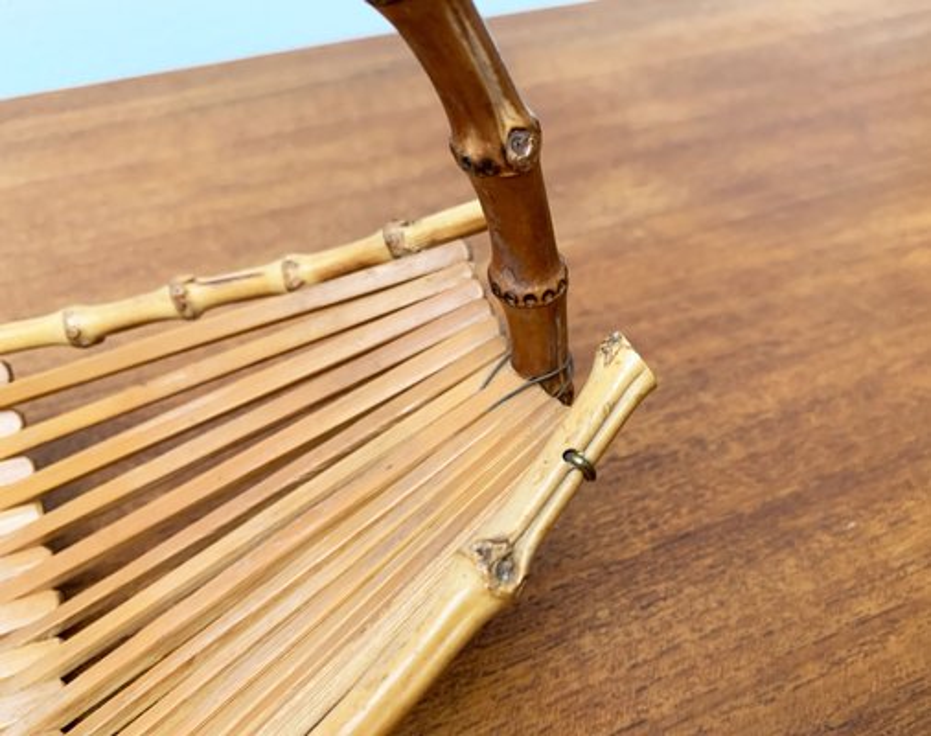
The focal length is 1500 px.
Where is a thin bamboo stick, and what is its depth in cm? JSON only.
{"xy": [232, 575], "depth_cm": 29.5}
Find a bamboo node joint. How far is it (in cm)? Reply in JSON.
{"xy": [532, 291], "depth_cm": 29.8}
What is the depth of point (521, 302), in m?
0.300
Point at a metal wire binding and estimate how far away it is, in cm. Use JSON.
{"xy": [534, 379], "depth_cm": 31.5}
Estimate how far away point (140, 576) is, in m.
0.301
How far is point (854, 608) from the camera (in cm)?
33.6
